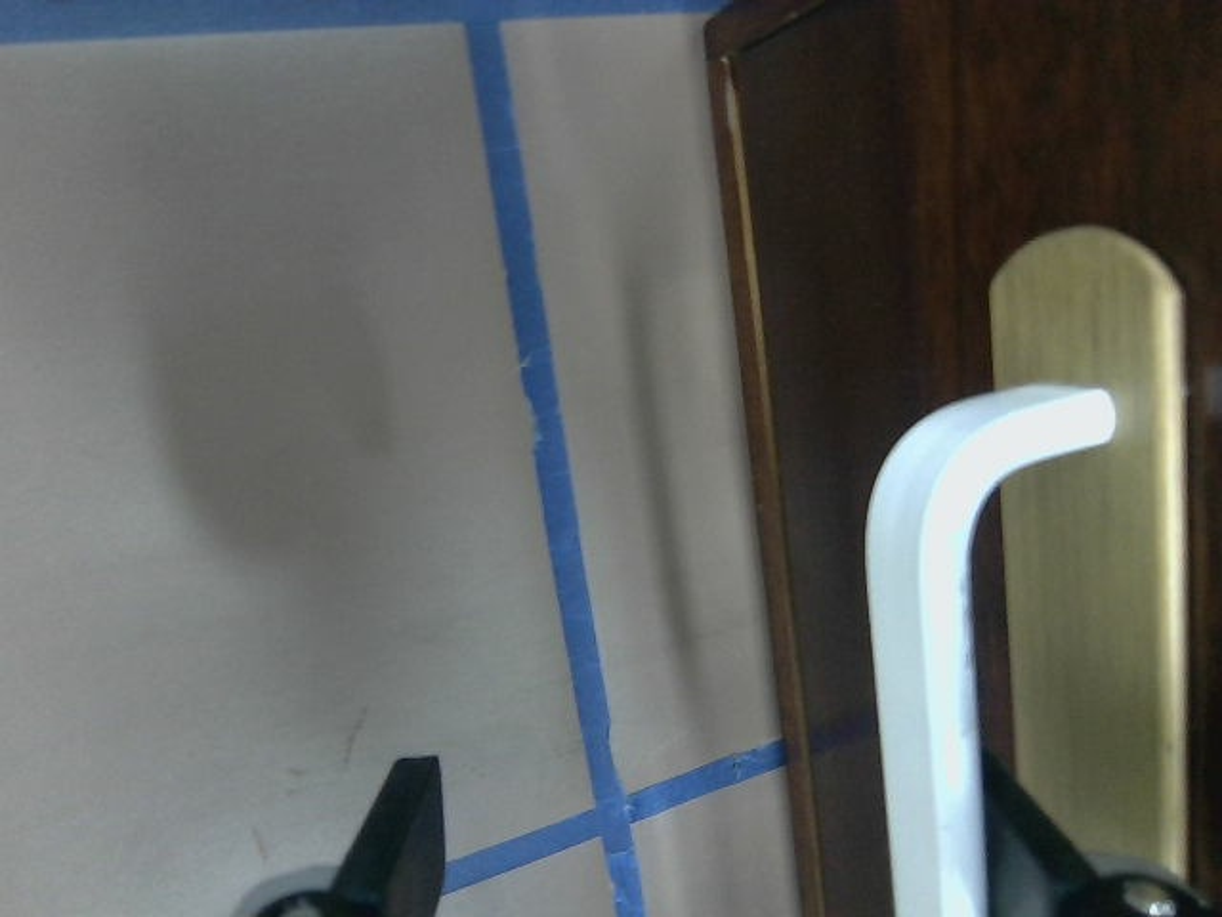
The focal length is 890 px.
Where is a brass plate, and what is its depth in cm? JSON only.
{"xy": [1091, 572], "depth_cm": 14.3}
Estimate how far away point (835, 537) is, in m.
0.24
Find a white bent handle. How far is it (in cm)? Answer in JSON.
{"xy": [925, 650], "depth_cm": 13.5}
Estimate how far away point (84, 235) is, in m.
0.21
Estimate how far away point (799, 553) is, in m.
0.27
